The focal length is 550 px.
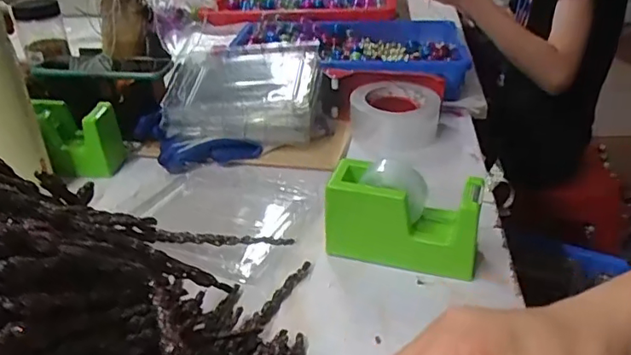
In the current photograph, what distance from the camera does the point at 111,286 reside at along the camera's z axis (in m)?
0.317

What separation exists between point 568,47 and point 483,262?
0.498 meters

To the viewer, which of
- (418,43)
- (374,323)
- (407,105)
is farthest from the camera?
(418,43)

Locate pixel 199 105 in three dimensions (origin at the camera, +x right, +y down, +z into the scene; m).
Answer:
(-0.139, -0.086, 0.661)

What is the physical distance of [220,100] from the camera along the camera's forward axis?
2.169 feet

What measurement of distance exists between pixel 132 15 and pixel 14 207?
0.668 metres

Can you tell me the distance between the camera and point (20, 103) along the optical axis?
22.20 inches

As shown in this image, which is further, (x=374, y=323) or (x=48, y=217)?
(x=374, y=323)

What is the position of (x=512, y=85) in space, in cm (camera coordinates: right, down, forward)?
(41.6, -19.4, 117.3)

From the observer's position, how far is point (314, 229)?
530 millimetres

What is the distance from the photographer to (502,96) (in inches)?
48.17

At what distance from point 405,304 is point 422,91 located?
1.088ft

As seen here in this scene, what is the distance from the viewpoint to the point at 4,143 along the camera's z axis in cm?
56.9

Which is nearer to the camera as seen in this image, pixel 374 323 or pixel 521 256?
pixel 374 323

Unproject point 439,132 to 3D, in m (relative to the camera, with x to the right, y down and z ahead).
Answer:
(0.160, -0.058, 0.713)

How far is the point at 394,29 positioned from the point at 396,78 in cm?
25.5

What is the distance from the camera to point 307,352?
406mm

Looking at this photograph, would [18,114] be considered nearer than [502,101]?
Yes

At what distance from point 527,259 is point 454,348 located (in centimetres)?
79.8

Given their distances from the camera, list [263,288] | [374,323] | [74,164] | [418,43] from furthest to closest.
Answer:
[418,43], [74,164], [263,288], [374,323]

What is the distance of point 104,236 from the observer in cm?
33.5

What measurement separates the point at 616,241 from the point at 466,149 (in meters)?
1.115

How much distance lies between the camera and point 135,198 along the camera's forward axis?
0.612 m
